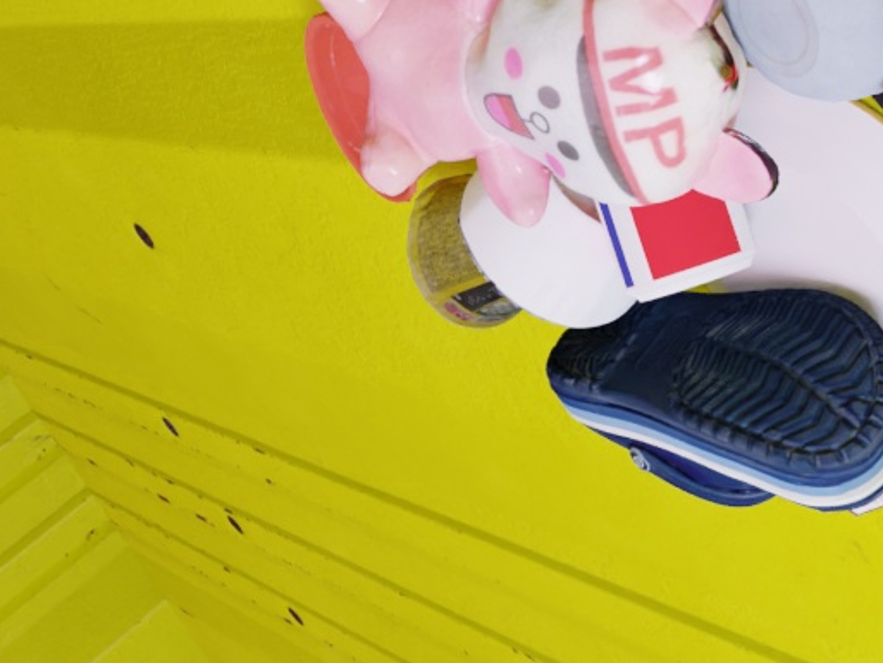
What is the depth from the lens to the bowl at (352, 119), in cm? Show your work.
Opposite edges: (313, 16), (390, 201)
True span across the view ≈ 12.7 cm
Span in pixels = √((390 − 313)² + (201 − 16)²) = 200 px
Focal length ≈ 1580 px
Distance = focal length × true span / span in pixels = 1580 × 12.7 / 200 = 100.3 cm
